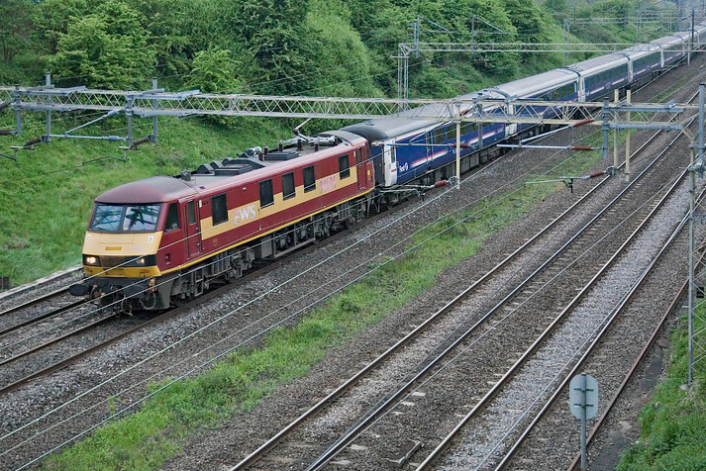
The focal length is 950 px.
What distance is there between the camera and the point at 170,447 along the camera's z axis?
1651cm

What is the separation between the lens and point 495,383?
19.4 metres

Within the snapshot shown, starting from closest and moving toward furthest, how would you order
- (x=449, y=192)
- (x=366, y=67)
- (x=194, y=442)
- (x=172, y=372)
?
(x=194, y=442), (x=172, y=372), (x=449, y=192), (x=366, y=67)

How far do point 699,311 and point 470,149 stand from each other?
1771 centimetres

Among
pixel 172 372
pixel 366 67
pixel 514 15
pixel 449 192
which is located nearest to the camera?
pixel 172 372

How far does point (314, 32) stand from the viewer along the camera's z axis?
51413 millimetres

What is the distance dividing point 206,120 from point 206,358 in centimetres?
2519

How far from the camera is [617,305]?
80.2 feet

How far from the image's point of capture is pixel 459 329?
22.7 m

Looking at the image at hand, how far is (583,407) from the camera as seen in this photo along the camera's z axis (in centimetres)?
1393

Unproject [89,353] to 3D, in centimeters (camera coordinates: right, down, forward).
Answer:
(-582, 262, 2099)

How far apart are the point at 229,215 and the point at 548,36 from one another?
5903 cm

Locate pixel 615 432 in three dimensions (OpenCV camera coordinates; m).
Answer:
(4.81, 3.62, 17.36)

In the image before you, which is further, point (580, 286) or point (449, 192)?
point (449, 192)

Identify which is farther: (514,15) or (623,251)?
(514,15)

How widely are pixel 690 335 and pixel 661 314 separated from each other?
5.43m

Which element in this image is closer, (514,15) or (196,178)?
(196,178)

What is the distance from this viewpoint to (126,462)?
16.0m

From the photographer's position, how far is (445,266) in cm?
2808

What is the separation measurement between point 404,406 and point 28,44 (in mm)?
30053

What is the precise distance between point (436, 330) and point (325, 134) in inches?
459

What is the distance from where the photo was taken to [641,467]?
1502 centimetres

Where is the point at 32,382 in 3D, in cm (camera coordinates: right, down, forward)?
(-654, 300, 1935)
